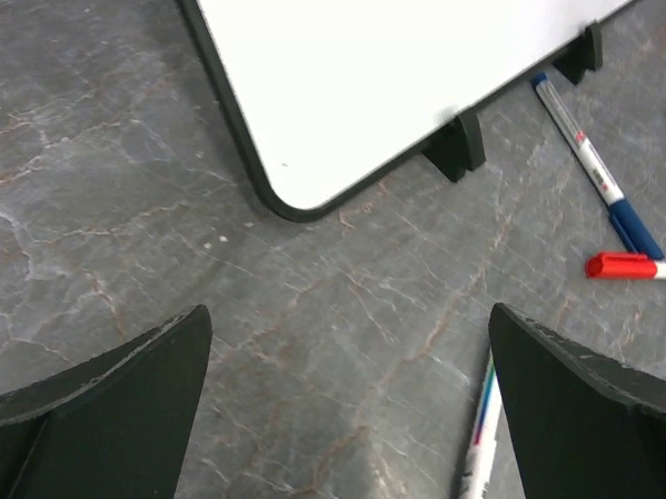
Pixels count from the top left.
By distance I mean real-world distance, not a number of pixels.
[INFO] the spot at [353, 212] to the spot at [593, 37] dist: 8.4 in
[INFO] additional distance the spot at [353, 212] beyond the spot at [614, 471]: 6.4 in
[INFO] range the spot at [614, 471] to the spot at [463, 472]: 5.2 in
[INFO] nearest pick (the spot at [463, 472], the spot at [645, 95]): the spot at [463, 472]
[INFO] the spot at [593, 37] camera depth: 12.1 in
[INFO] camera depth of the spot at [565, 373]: 3.7 in
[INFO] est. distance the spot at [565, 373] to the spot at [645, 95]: 13.8 in
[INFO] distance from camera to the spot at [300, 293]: 8.4 in
